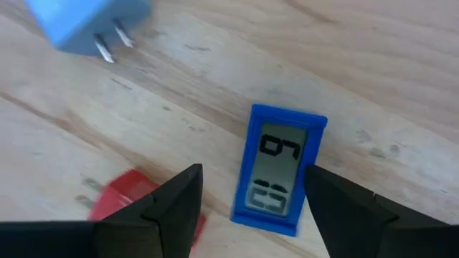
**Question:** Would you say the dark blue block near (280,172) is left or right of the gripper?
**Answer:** right

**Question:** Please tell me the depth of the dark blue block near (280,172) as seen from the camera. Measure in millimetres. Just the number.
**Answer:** 113

